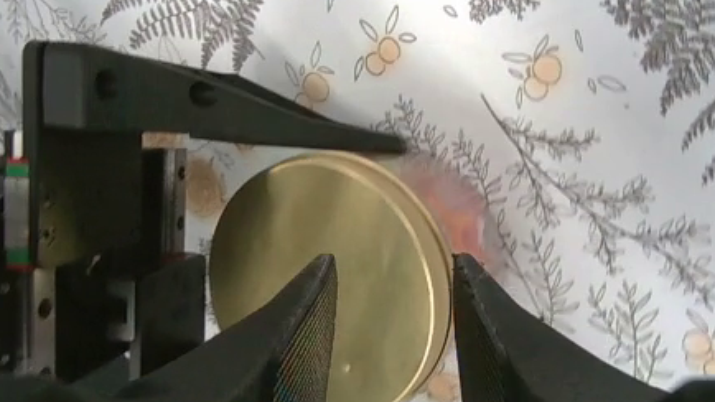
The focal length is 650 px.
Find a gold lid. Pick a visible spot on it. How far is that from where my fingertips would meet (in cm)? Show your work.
Where the fingertips would meet: pixel (393, 267), depth ≈ 14.9 cm
Gold lid: pixel (330, 201), depth ≈ 18.9 cm
Forward = object depth − fingertip depth = 18.9 − 14.9 = 4.0 cm
Right of the fingertips ≈ -1.9 cm
Down from the fingertips ≈ -1.4 cm
Straight-line distance = √(forward² + right² + down²) = √(4.0² + (-1.9)² + (-1.4)²) = 4.6 cm
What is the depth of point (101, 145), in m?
0.190
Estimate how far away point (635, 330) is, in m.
0.223
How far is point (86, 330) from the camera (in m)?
0.208
